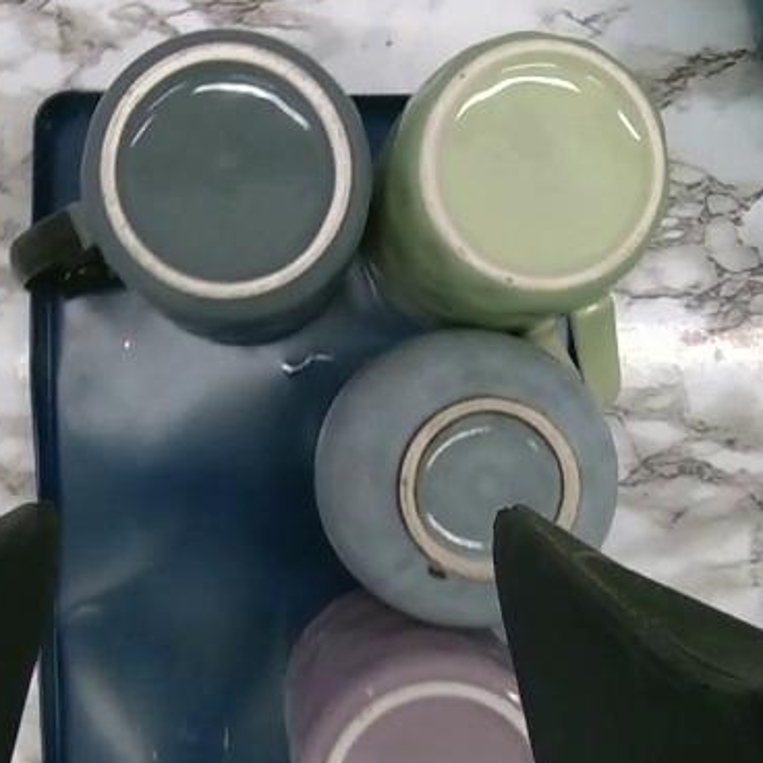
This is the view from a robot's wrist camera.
Suppose the planner mirrors the frame horizontally. Which side, left or right, holds the dark grey mug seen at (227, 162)? -> right
If this photo were cut into a left photo and a right photo, which one, left or right, would the blue tray seen at (175, 438) mostly be missing from? -> right
To put the blue tray seen at (175, 438) dead centre, is aiming the camera a bit more to the left the correct fix? -> yes
